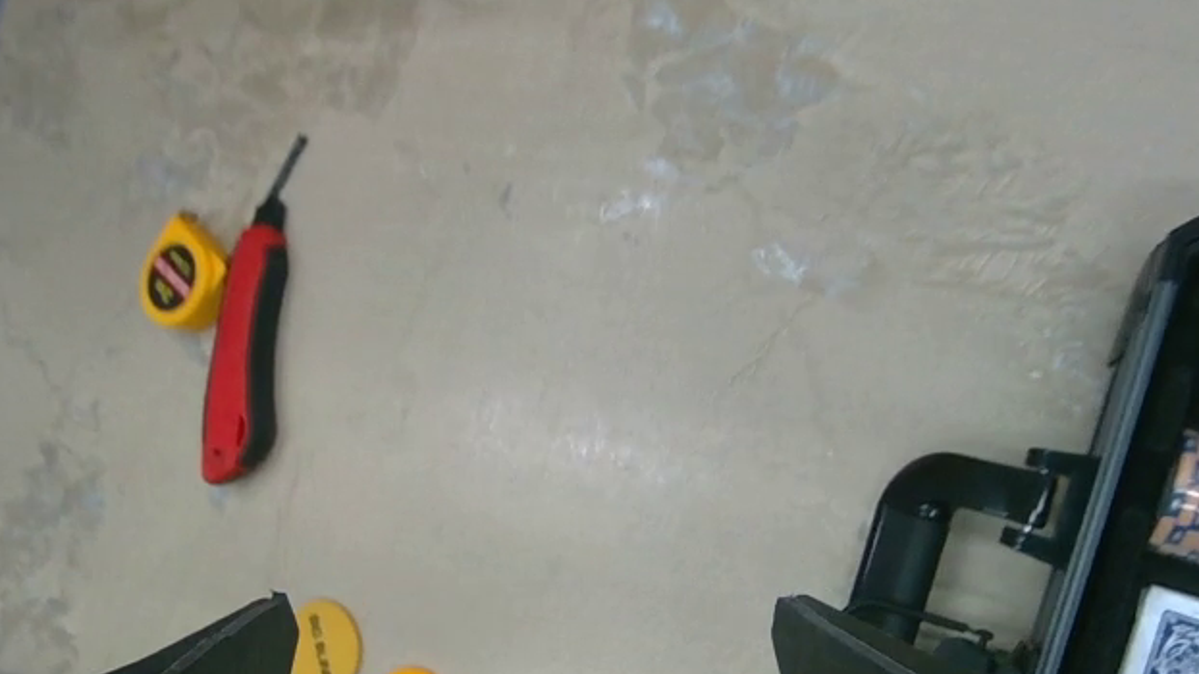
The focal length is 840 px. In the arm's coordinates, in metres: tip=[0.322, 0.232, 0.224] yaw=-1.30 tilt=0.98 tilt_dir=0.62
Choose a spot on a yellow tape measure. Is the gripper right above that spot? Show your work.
Yellow tape measure: at (182, 274)
Spot straight below the gripper: (775, 568)
Offset right in the image ≈ -0.319 m
Offset up in the image ≈ 0.161 m
Image right, in the arm's axes = (cos(yaw), sin(yaw)) = (cos(-1.30), sin(-1.30)) = (0.267, -0.964)
Image up, in the arm's axes = (-sin(yaw), cos(yaw)) = (0.964, 0.267)
Move = offset right × image right + offset up × image up = -0.319 × (0.267, -0.964) + 0.161 × (0.964, 0.267) = (0.070, 0.351) m
New position = tip + move = (0.322, 0.232) + (0.070, 0.351) = (0.392, 0.583) m
Distance to move = √(0.070² + 0.351²) = 0.358 m
Lined up (within 0.02 m)? 0.358 ≥ 0.02, so no
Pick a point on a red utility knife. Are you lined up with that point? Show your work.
Red utility knife: at (239, 399)
Spot straight below the gripper: (775, 568)
Offset right in the image ≈ -0.272 m
Offset up in the image ≈ 0.086 m
Image right, in the arm's axes = (cos(yaw), sin(yaw)) = (cos(-1.30), sin(-1.30)) = (0.267, -0.964)
Image up, in the arm's axes = (-sin(yaw), cos(yaw)) = (0.964, 0.267)
Move = offset right × image right + offset up × image up = -0.272 × (0.267, -0.964) + 0.086 × (0.964, 0.267) = (0.010, 0.285) m
New position = tip + move = (0.322, 0.232) + (0.010, 0.285) = (0.332, 0.517) m
Distance to move = √(0.010² + 0.285²) = 0.285 m
Lined up (within 0.02 m)? 0.285 ≥ 0.02, so no
